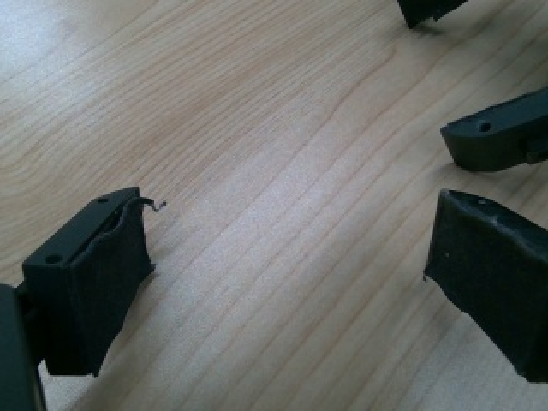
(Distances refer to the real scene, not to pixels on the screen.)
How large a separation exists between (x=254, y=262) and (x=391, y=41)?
11.4 centimetres

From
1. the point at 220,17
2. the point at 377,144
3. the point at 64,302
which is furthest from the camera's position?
the point at 220,17

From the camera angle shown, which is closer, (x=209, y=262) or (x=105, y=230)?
(x=105, y=230)

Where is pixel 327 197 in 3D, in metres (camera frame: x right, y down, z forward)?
(0.017, -0.002, 0.117)

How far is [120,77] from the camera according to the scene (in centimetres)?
12.9

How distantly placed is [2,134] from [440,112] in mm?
152

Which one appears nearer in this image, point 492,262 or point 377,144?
point 492,262

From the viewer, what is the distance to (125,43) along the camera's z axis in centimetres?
13.7

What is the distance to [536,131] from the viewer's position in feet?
0.366

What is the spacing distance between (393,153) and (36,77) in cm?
12.7

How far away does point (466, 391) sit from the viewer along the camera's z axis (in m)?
0.096

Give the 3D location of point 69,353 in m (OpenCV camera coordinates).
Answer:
(-0.036, 0.026, 0.063)

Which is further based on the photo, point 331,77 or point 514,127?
point 331,77

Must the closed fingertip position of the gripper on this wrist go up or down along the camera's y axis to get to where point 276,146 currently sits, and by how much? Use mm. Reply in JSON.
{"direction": "up", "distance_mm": 26}

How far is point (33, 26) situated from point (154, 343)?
13.0cm

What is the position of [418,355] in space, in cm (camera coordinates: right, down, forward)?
(3.7, 3.9, 9.9)

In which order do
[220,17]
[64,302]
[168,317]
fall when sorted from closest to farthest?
1. [64,302]
2. [168,317]
3. [220,17]

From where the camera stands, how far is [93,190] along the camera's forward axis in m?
0.107

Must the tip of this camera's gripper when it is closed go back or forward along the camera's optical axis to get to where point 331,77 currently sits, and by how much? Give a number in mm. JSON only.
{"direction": "forward", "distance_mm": 30}

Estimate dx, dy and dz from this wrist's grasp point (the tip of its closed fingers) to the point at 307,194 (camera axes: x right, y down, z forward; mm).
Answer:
(7, -10, 4)

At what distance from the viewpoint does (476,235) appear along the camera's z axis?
2.98 inches

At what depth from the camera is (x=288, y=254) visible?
0.106 metres

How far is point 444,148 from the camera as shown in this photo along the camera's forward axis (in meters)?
0.134

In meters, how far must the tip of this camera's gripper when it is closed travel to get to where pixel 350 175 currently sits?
0.029

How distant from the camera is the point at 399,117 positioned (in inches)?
5.42

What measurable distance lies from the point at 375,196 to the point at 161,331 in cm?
7.5

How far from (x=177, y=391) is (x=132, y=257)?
34mm
